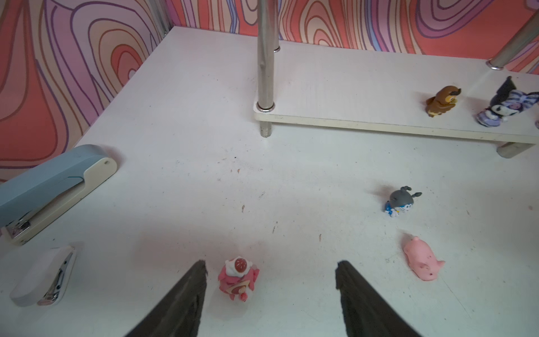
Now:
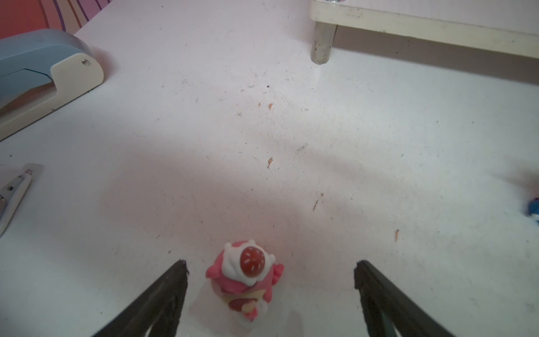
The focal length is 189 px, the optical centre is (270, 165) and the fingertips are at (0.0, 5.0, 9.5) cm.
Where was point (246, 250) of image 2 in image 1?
[237, 260]
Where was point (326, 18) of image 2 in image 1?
[263, 119]
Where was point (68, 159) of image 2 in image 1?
[100, 233]
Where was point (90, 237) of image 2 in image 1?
[130, 283]
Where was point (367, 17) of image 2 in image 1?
[285, 118]
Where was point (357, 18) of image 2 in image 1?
[280, 119]
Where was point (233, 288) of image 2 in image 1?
[233, 280]
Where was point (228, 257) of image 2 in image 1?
[228, 266]
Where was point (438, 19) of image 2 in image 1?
[320, 118]
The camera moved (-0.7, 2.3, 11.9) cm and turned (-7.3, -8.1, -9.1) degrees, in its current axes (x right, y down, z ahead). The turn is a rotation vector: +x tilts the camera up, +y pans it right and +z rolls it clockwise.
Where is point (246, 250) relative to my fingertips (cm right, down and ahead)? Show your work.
Same point in image 1: (237, 260)
Lens distortion: small, but non-square pixels can throw off triangulation
Depth ~ 9.8 cm
Right of the camera ~ -1.2 cm
Down from the camera ~ 4.2 cm
From the fingertips = (right, down, depth) - fingertips = (-1.2, 4.2, 9.8) - (0.0, 5.0, 9.5) = (-1.2, -0.8, 0.3) cm
If I closed now, would that point be between the fingertips? maybe
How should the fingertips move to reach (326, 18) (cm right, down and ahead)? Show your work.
Same point in image 1: (263, 119)
Lens distortion: small
Corrected for the turn = (263, 119) rotated by (7.3, 8.1, 9.1) degrees = (300, 94)
Parallax in y = 94 - 18 = 76 px
Pixels from centre = 94 - 165 = -71 px
Depth = (focal length * move down - pixels from centre * move ahead) / parallax = (189 * 2.3 - (-71) * 11.9) / 76 = (434.7 - (-844.9)) / 76 = 1279.6 / 76 = 16.8 cm
Right of the camera ~ 5.0 cm
Down from the camera ~ -12.2 cm
From the fingertips = (right, down, depth) - fingertips = (5.0, -12.2, 16.8) - (0.0, 5.0, 9.5) = (5.0, -17.2, 7.3) cm
If I closed now, would that point be between the fingertips? no
